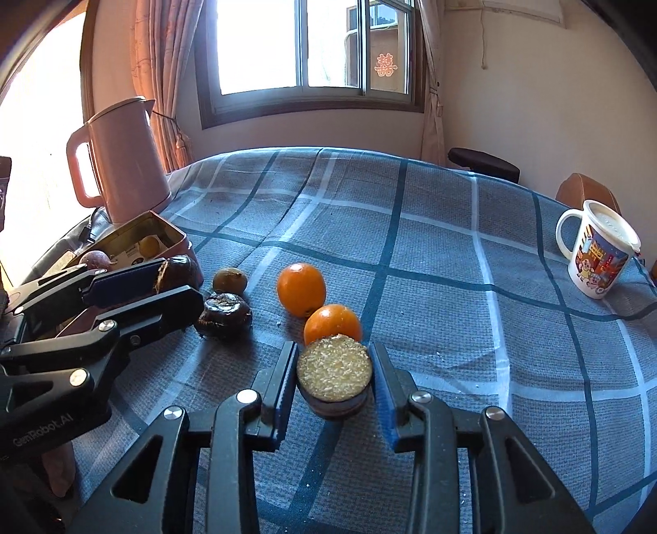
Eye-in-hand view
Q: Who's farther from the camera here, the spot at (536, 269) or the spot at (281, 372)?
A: spot at (536, 269)
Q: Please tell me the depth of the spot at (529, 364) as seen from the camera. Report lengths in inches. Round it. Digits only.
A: 5
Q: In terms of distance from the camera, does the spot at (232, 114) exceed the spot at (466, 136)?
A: No.
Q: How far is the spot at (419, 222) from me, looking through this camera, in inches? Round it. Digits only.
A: 11
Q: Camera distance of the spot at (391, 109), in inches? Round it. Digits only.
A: 60
